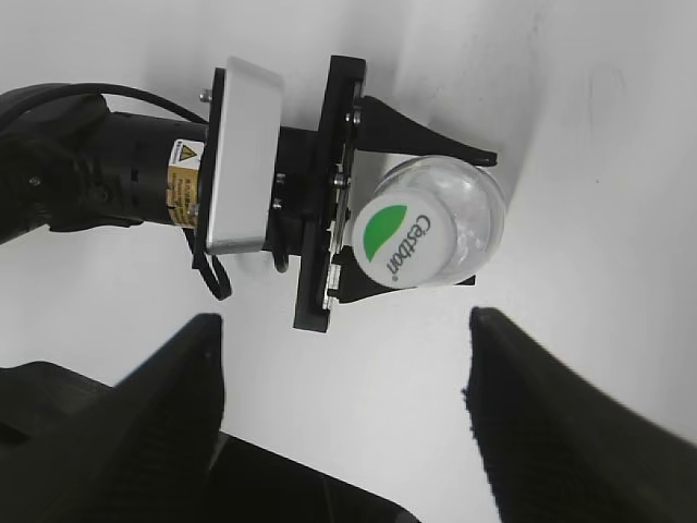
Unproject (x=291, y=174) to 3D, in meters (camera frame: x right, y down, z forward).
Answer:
(-0.028, -0.031, 0.249)

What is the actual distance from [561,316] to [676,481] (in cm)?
27.7

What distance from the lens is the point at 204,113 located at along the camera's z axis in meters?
0.377

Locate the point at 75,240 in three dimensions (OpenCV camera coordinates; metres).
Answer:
(-0.215, -0.001, 0.421)

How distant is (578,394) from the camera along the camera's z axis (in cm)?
8.3

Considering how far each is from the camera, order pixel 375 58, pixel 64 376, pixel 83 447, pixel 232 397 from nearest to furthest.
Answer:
pixel 83 447, pixel 375 58, pixel 232 397, pixel 64 376

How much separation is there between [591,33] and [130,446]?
31.3 centimetres

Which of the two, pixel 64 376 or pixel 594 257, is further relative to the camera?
pixel 64 376

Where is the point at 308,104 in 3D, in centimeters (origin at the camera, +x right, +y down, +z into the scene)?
(-2.8, -9.1, 35.4)

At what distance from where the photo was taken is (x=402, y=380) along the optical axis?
0.359 meters

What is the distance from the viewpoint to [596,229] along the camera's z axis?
31.1cm

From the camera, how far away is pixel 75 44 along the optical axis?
39.9cm

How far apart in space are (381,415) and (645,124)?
0.242 meters

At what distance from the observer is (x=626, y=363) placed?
31.6 centimetres

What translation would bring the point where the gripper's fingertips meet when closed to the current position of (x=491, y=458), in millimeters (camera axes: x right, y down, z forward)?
(29, 17, -16)

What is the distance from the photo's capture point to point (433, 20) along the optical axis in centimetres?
32.4

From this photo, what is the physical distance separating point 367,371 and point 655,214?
200 mm

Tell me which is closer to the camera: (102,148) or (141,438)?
(141,438)

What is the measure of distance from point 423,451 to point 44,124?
0.971ft

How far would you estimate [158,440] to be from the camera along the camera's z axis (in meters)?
0.083

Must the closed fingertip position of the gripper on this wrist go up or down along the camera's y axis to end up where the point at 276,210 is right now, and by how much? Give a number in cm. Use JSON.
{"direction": "up", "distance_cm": 4.0}

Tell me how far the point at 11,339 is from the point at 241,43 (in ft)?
1.045

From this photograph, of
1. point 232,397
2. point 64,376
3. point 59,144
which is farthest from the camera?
point 64,376

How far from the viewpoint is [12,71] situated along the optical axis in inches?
16.46

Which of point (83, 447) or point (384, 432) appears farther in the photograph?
point (384, 432)

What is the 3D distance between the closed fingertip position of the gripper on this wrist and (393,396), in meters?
0.256

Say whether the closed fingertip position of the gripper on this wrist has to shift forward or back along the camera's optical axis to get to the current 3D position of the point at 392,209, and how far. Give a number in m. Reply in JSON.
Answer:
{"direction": "forward", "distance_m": 0.046}
